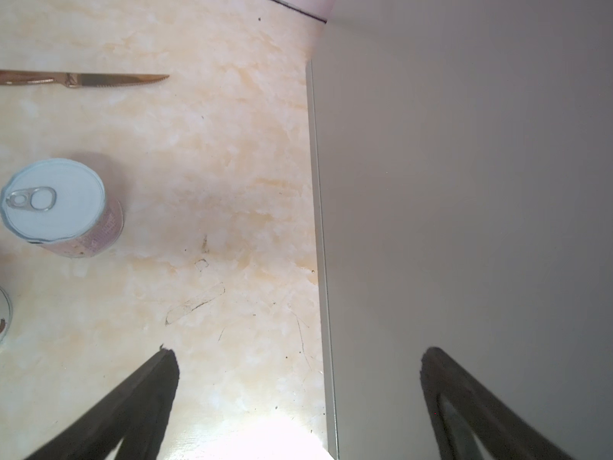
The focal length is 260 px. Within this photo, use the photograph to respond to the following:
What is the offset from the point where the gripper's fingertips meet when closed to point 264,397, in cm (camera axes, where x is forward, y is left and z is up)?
(19.5, 4.2, -12.6)

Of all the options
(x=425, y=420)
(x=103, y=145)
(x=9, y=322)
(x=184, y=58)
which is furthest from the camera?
(x=184, y=58)

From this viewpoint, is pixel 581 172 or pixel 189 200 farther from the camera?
pixel 189 200

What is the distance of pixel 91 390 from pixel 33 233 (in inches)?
5.65

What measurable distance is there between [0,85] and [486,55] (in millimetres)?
473

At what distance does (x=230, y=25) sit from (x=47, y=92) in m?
0.280

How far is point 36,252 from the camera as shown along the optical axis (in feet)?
0.814

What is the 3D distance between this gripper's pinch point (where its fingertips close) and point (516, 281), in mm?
119

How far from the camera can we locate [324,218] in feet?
1.160

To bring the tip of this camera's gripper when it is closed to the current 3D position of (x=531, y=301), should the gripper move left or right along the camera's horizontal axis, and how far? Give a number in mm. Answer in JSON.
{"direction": "right", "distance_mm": 112}

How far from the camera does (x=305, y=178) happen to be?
1.276 feet

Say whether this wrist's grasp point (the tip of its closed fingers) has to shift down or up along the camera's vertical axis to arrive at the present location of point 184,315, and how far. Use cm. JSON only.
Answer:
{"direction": "down", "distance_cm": 4.0}

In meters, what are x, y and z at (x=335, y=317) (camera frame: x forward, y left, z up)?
(0.311, -0.033, -0.097)

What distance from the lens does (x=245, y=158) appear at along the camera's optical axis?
14.21 inches

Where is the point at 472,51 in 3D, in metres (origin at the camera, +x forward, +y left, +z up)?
(0.157, -0.102, 0.103)

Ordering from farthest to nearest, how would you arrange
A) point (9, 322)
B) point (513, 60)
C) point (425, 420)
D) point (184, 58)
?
point (184, 58) > point (9, 322) > point (425, 420) > point (513, 60)

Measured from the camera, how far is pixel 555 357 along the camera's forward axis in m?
0.121

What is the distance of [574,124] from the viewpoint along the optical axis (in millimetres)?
115

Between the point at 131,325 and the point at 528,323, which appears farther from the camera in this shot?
the point at 131,325

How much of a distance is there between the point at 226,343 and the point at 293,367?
0.273 feet

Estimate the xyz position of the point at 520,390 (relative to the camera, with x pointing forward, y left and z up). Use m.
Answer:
(0.133, -0.104, -0.073)

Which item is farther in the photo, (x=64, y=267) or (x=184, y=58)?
(x=184, y=58)

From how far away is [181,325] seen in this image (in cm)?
27.8

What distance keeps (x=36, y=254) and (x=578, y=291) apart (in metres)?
0.408

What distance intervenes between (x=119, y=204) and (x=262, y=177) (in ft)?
0.574

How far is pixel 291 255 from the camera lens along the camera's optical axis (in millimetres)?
347

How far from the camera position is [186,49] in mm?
373
